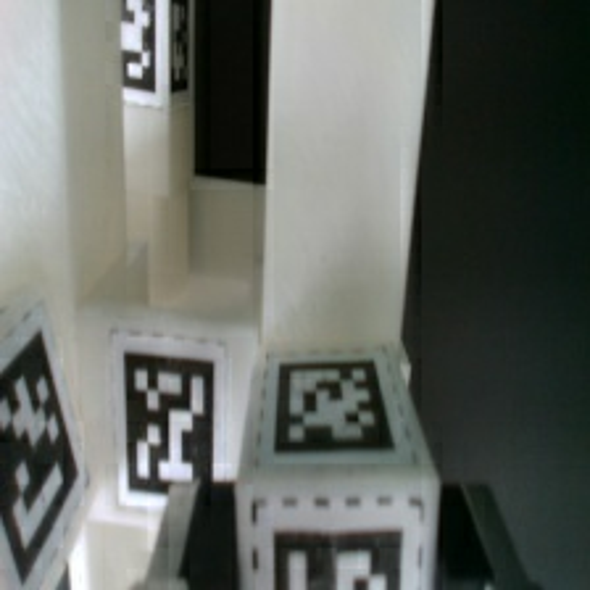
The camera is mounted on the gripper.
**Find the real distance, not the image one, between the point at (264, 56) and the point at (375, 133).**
0.105 m

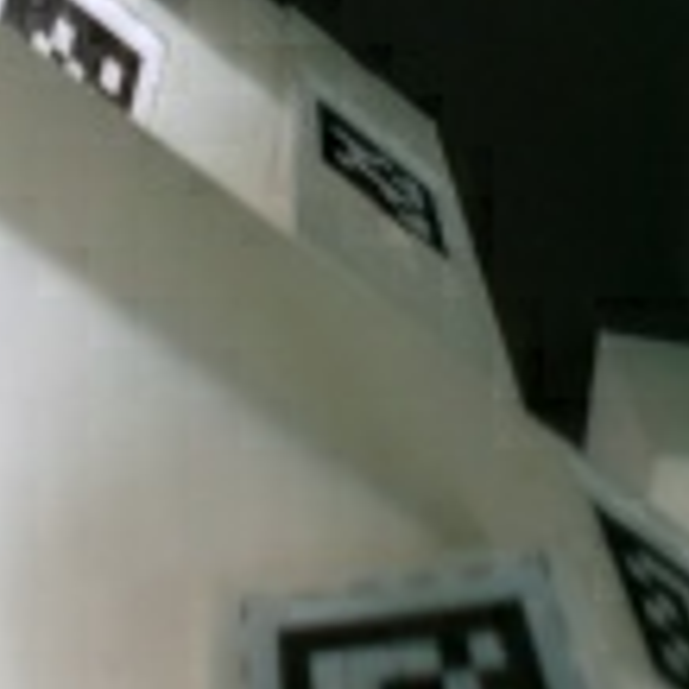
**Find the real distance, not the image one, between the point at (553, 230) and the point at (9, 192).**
0.126 m

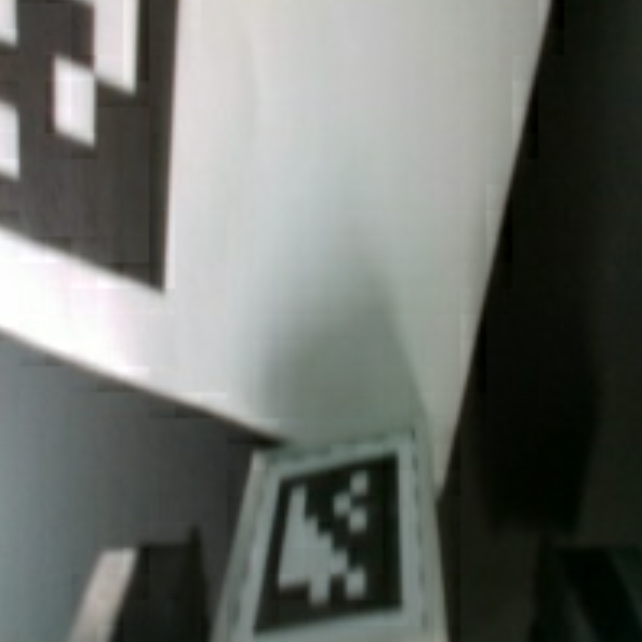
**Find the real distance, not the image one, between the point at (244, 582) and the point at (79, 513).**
0.043 m

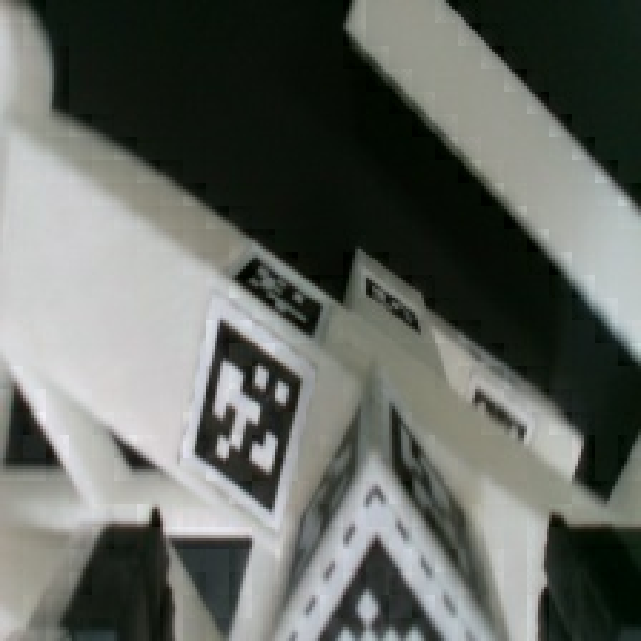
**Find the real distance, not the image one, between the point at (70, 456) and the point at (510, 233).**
0.165 m

